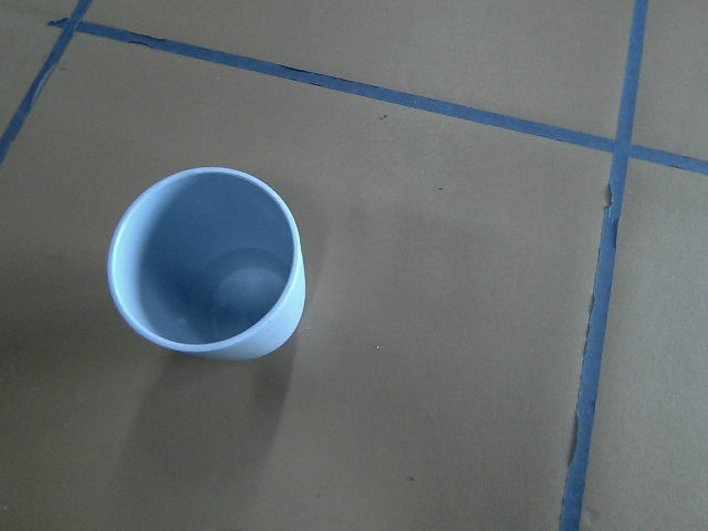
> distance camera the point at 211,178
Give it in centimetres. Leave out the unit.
23
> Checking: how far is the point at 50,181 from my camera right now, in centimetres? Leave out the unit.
34
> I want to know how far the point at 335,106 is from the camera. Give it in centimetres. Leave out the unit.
35
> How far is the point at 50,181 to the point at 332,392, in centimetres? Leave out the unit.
23
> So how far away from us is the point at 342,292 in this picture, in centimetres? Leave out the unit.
31
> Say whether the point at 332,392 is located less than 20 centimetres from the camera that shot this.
no
